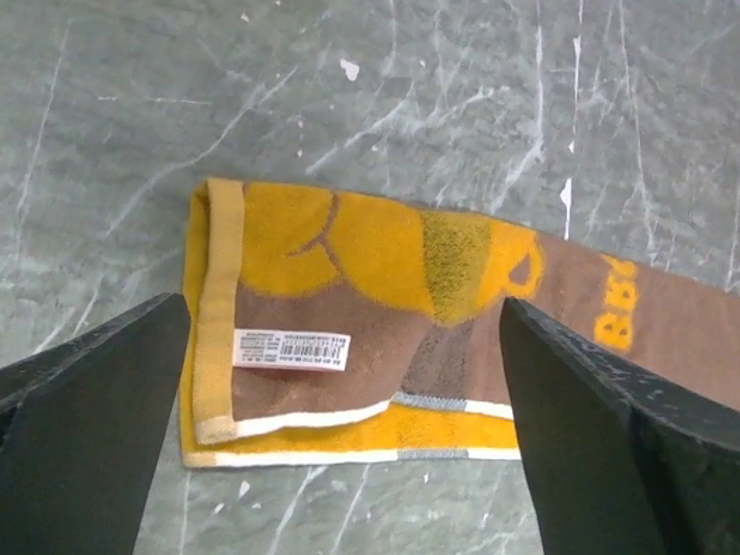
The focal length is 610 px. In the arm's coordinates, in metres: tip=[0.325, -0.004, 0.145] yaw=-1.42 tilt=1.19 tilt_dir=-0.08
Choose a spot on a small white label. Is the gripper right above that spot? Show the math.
Small white label: pixel (275, 350)
Going straight down, the gripper lands at: (189, 338)
Error right in the picture ≈ 0.031 m
Error up in the picture ≈ -0.005 m
Picture right, in the arm's axes = (cos(yaw), sin(yaw)) = (cos(-1.42), sin(-1.42)) = (0.150, -0.989)
Picture up, in the arm's axes = (-sin(yaw), cos(yaw)) = (0.989, 0.150)
Move = error right × picture right + error up × picture up = 0.031 × (0.150, -0.989) + (-0.005) × (0.989, 0.150) = (0.000, -0.031) m
Goal = tip + move = (0.325, -0.004) + (0.000, -0.031) = (0.325, -0.035) m
Length of the move = √(0.000² + (-0.031)²) = 0.031 m
Lined up (within 0.02 m)? 0.031 ≥ 0.02, so no
